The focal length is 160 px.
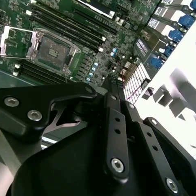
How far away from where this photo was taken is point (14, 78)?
36.8 centimetres

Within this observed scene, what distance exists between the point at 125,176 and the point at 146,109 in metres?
0.397

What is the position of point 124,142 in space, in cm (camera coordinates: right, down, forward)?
(1.2, 2.1, 7.6)

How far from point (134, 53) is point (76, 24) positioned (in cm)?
13.1

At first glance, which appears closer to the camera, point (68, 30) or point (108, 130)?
point (108, 130)

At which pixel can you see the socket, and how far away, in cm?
[53, 51], 34.2 cm

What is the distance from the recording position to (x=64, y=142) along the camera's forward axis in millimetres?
73

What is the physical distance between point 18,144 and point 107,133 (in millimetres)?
40

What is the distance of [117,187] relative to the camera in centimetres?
6.0

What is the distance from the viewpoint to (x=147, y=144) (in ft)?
0.271

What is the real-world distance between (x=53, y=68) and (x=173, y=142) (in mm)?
315

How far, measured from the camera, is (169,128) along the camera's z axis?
472mm

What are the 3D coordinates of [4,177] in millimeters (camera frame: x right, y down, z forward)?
(-231, 195, 399)

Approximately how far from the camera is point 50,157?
0.205ft

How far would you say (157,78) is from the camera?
205mm

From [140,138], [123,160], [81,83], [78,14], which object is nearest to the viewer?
[123,160]

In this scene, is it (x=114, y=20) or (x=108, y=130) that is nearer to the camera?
(x=108, y=130)

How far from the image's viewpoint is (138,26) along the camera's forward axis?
30.9 centimetres
